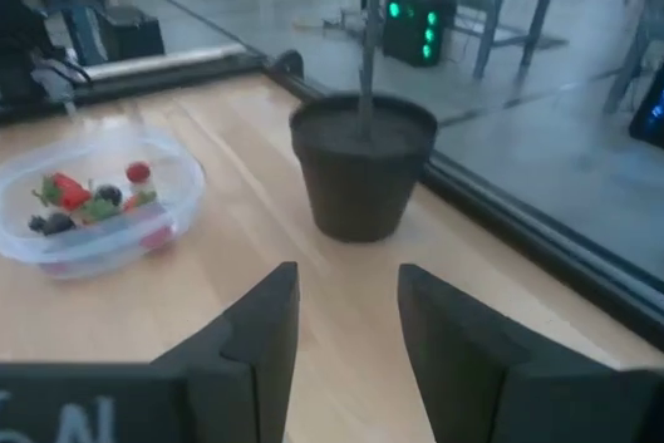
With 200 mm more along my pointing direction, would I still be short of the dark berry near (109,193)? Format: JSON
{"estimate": true}
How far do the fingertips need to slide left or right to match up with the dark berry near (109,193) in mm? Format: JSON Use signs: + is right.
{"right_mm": -197}
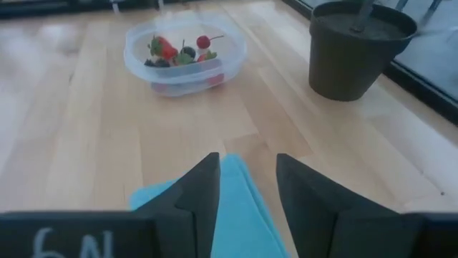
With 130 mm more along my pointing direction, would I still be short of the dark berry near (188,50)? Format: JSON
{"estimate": true}
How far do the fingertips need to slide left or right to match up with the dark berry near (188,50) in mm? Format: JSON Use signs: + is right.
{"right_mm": -77}
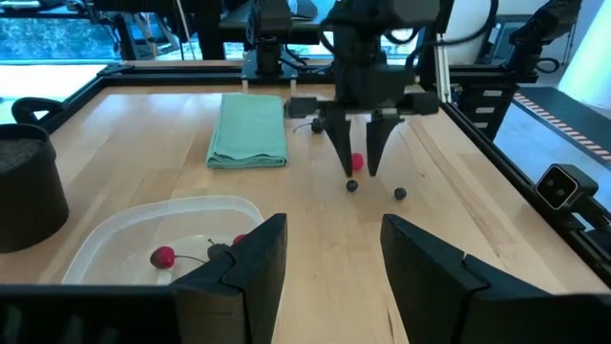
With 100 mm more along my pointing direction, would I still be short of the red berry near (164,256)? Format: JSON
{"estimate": true}
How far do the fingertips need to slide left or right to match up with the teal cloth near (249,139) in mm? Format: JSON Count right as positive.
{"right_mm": -103}
